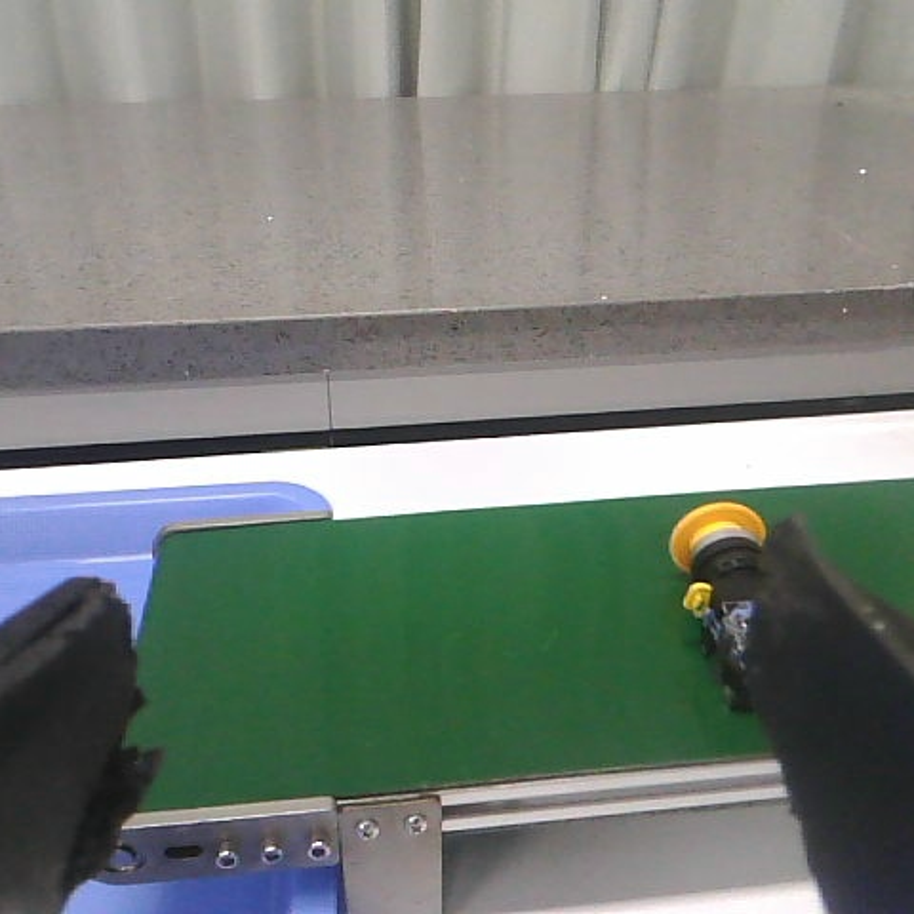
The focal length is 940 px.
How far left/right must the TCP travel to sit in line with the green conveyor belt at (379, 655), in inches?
0.8 left

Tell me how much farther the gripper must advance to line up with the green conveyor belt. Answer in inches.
8.2

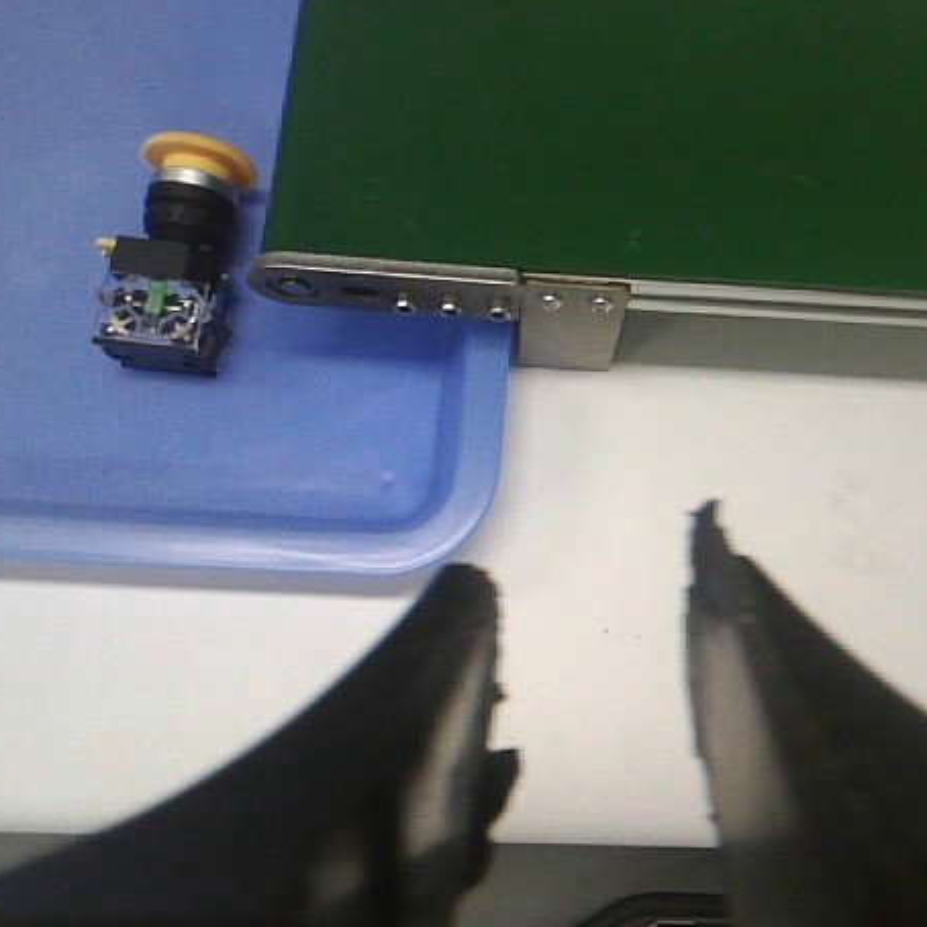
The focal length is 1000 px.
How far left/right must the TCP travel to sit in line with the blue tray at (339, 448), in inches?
3.3 left

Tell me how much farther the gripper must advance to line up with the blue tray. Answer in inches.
8.7

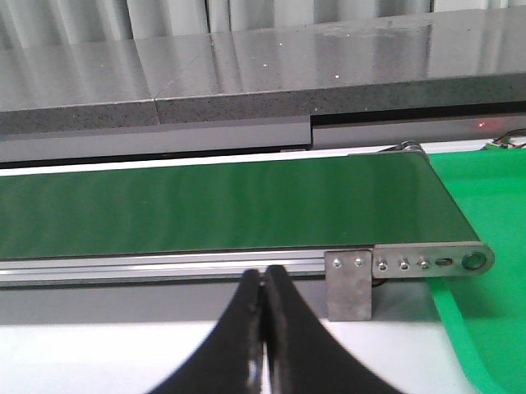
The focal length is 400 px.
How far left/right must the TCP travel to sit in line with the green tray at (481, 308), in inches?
6.8 right

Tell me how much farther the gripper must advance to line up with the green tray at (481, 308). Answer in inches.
6.6

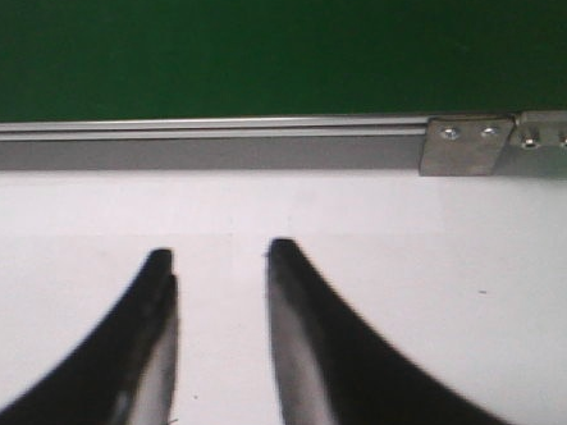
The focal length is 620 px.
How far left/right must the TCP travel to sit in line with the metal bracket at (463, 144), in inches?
4.2 right

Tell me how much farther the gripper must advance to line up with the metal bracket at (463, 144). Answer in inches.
6.2

